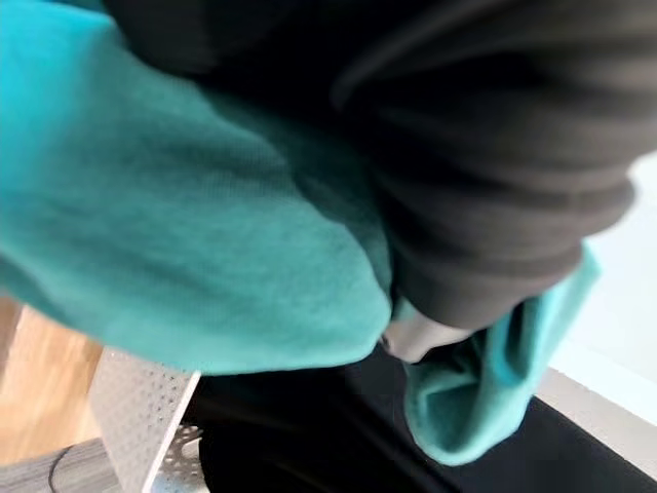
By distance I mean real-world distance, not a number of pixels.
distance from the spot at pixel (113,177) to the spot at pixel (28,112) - 0.02 m.
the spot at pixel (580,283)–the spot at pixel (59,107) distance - 0.15 m.
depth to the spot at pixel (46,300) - 0.08 m.
